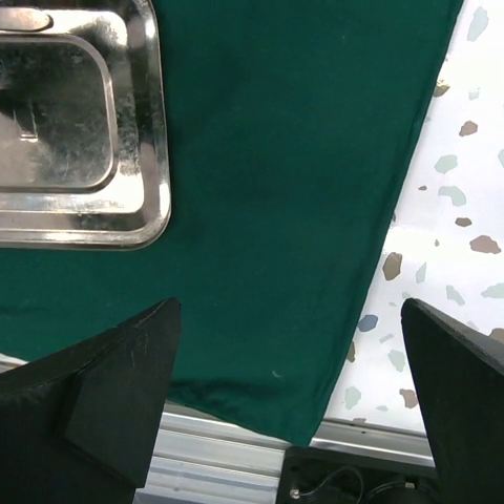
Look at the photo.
How much do the fingers need to go left or right to get in line with the shiny rounded steel tray located at (60, 163)?
A: right: 14.8 centimetres B: left: 14.8 centimetres
B
How far does the hand have to reach forward to get level with the cloth located at (298, 99)?
A: 14.9 centimetres B: 8.7 centimetres
A
Report the distance the shiny rounded steel tray located at (60, 163) lies ahead of the fingertips along the gripper's heading.
A: 21.1 centimetres B: 13.2 centimetres
B
Need the left-right offset of the cloth located at (298, 99) wrt the fingertips.
Right: 0.4 centimetres
